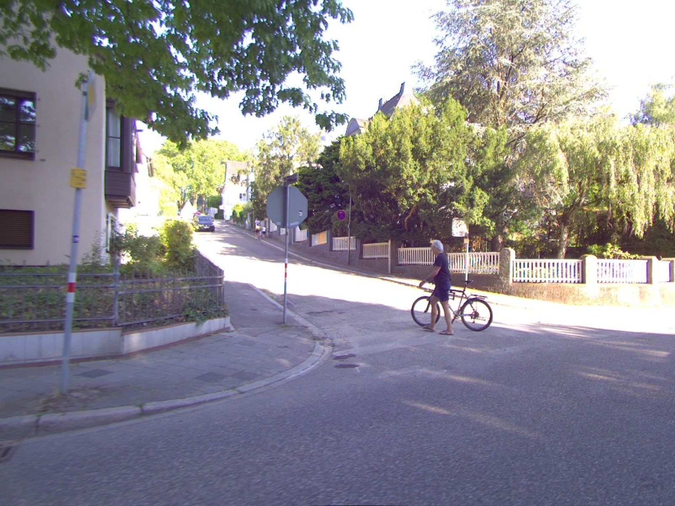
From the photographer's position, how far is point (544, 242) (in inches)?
945

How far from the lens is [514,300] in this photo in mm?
13687

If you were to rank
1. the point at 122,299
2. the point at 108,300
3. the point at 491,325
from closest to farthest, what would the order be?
1. the point at 108,300
2. the point at 122,299
3. the point at 491,325

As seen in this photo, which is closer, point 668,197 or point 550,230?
point 668,197

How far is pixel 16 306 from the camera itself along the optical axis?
20.4 ft

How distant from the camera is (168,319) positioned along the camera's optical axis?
22.6ft

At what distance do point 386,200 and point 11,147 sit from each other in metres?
15.0

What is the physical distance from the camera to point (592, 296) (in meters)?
14.3

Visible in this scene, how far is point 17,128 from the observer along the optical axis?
15.1m

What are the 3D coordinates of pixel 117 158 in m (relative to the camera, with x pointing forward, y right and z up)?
(13.41, -6.88, 2.83)

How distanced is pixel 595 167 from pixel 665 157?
96.7 inches

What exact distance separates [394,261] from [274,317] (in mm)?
12593

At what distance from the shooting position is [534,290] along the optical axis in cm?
1479

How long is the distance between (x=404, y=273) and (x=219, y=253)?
37.9ft

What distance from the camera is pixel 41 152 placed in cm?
1225

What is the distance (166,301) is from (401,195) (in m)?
12.4

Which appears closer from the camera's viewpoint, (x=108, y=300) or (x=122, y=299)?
(x=108, y=300)

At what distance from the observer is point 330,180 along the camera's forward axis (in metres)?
27.0

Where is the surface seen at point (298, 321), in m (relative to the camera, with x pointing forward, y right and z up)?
(8.99, -0.83, -1.42)

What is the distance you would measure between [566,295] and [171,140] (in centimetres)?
1348

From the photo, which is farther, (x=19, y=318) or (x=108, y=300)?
(x=108, y=300)

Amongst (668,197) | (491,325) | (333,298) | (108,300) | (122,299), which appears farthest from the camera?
(668,197)

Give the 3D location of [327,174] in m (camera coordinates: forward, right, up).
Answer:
(26.87, -0.61, 4.85)
